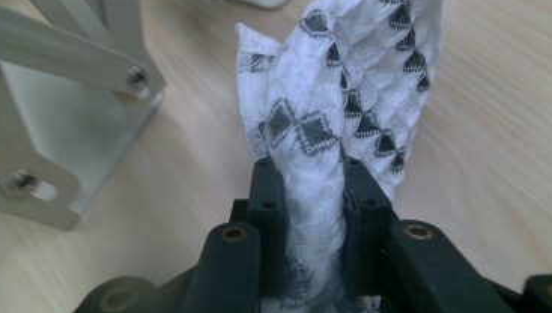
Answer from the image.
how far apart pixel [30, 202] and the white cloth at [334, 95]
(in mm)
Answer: Approx. 121 mm
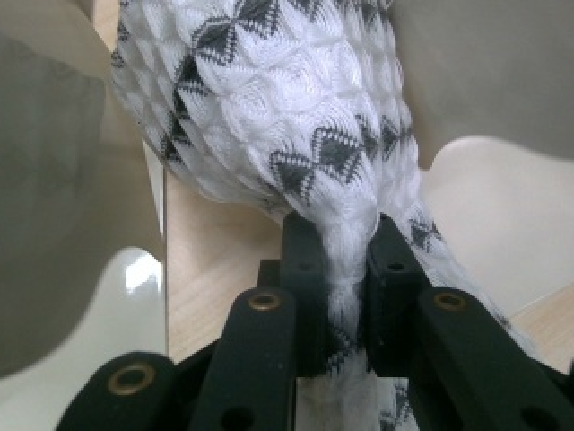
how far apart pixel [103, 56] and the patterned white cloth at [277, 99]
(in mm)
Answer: Approx. 144 mm
